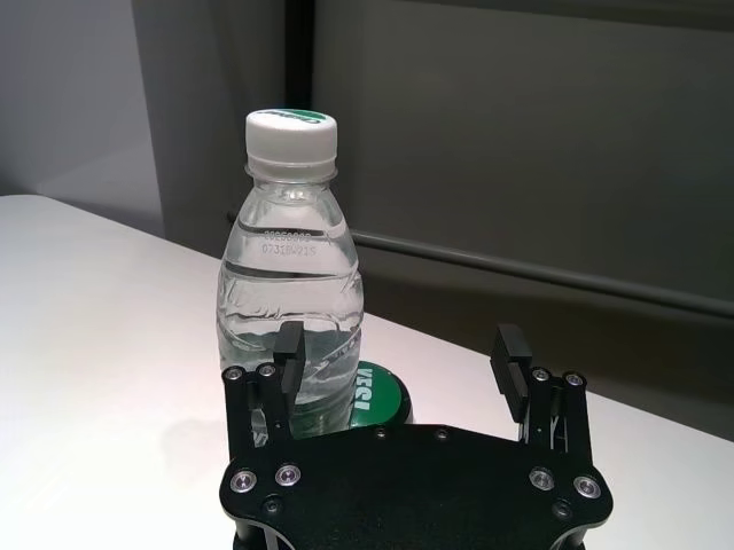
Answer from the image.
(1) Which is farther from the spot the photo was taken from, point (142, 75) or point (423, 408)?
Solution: Point (142, 75)
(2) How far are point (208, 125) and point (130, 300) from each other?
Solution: 31.5 centimeters
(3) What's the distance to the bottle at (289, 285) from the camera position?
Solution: 16.6 centimeters
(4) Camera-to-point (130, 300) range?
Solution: 44.4 centimeters
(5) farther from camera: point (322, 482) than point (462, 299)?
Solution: No
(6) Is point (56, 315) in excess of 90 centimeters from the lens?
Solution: No
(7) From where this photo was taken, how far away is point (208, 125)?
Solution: 64.6 centimeters
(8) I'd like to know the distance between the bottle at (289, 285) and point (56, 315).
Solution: 36.1 centimeters
